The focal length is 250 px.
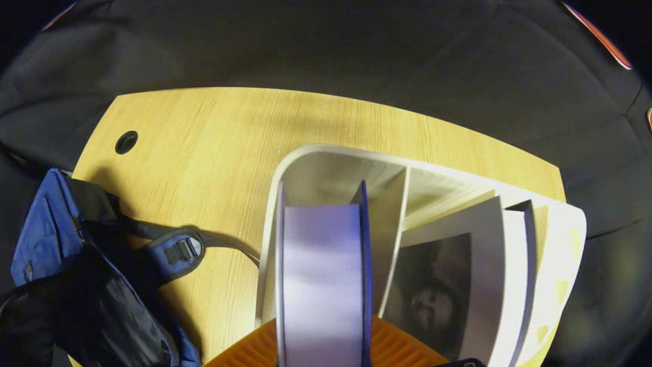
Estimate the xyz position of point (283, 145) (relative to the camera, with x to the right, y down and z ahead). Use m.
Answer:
(-0.065, -0.068, 0.367)

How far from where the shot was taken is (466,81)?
258 mm

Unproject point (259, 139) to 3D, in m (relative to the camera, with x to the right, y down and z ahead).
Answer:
(-0.104, -0.081, 0.367)

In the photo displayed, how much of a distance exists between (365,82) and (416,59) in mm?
104

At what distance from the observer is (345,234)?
110mm

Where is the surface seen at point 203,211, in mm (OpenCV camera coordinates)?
(-176, 42, 314)

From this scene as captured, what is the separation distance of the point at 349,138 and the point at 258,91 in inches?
7.66

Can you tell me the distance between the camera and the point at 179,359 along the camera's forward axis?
19.4 centimetres

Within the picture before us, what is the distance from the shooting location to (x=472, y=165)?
394 mm

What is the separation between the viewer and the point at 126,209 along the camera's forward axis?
0.299 meters

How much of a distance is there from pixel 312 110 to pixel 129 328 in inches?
19.28

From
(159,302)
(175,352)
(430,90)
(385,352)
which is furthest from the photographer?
(430,90)

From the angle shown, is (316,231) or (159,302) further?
(159,302)

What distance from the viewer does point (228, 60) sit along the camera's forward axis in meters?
0.302

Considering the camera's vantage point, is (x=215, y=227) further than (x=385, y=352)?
Yes

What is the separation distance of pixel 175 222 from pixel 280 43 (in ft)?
1.038

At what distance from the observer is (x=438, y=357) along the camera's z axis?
0.232 ft

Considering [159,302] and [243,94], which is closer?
[159,302]

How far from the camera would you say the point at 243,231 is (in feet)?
1.011

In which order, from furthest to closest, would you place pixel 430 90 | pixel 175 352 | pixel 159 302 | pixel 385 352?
pixel 430 90 > pixel 159 302 > pixel 175 352 > pixel 385 352

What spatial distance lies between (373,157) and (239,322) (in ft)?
0.926

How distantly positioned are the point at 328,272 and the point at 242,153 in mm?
302

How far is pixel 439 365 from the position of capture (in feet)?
0.194
